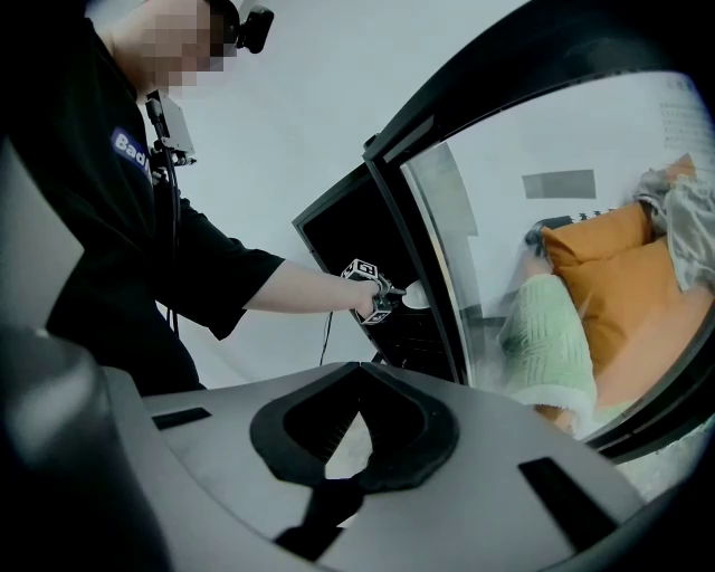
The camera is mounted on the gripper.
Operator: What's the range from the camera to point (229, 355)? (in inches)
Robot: About 24.2 inches
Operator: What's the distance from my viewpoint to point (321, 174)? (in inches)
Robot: About 33.3 inches
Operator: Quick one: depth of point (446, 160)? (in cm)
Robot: About 14.1 centimeters
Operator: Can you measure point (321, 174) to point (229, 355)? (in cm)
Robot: About 103.5 centimeters
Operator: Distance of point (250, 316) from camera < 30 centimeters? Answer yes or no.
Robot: No
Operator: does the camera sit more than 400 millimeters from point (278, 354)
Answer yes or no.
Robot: Yes
